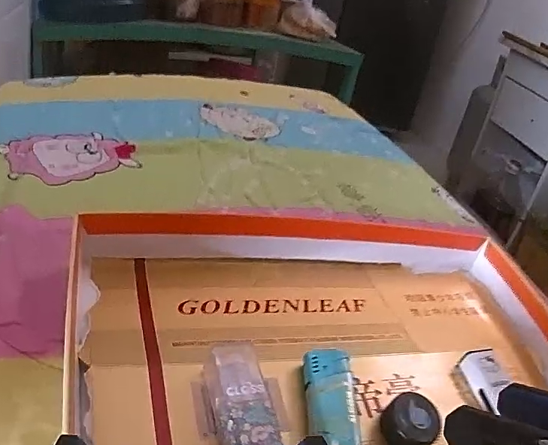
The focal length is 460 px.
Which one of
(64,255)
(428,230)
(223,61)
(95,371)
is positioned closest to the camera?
(95,371)

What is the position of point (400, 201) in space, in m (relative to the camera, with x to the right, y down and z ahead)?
(0.120, -0.023, 0.434)

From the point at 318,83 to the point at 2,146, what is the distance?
1966 millimetres

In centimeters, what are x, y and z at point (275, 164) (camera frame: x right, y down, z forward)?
(0.2, -5.3, 42.5)

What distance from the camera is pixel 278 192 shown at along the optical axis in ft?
1.25

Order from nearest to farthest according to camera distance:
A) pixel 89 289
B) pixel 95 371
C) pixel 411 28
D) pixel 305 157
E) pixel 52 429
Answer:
pixel 52 429 → pixel 95 371 → pixel 89 289 → pixel 305 157 → pixel 411 28

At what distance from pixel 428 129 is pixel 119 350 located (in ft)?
8.16

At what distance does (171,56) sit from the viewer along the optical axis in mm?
1714

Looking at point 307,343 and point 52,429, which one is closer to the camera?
point 52,429

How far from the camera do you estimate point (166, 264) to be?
0.868ft

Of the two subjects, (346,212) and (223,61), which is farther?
(223,61)

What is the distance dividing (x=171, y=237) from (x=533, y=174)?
4.895ft

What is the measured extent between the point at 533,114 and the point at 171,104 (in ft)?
4.14

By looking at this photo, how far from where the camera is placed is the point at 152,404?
0.581 ft

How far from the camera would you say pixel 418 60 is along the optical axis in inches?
88.42

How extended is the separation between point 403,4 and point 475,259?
2.08 metres

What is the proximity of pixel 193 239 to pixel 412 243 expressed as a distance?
15.4cm

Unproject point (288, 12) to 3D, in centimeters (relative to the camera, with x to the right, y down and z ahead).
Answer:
(5.6, -55.7, 114.0)

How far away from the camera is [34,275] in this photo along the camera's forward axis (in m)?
0.23

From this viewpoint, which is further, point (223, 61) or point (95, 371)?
point (223, 61)

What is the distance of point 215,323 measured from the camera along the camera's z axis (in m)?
0.23

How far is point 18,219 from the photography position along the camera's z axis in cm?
27.5

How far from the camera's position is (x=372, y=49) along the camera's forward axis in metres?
2.13
